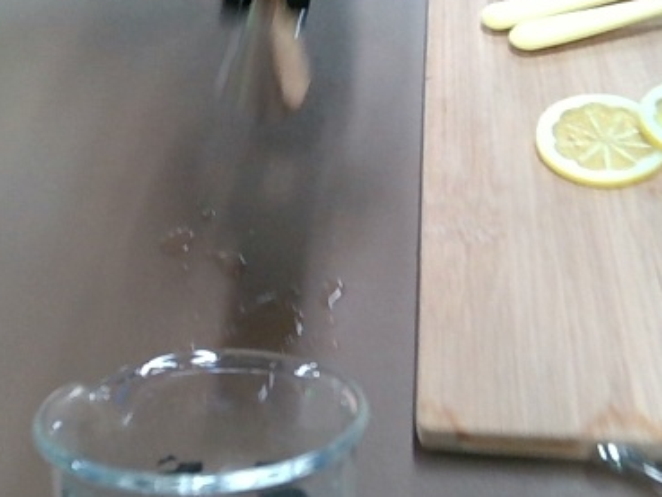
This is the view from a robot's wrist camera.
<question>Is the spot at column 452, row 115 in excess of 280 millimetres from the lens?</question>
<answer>Yep</answer>
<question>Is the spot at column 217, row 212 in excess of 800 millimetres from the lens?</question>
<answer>Nope</answer>
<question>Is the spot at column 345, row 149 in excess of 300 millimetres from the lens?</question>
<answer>Yep</answer>
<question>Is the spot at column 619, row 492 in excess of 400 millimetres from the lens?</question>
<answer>Nope</answer>
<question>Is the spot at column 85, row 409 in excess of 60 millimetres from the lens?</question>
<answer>Yep</answer>
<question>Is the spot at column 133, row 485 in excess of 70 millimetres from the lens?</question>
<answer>Yep</answer>
